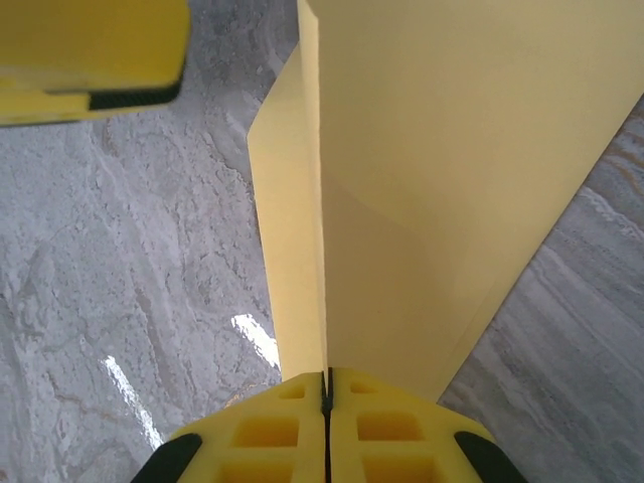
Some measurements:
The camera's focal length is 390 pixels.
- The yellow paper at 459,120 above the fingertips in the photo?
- yes
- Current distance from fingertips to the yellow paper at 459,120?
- 3.0in
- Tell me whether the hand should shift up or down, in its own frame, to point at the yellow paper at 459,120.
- up
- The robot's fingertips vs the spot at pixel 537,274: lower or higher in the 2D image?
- lower
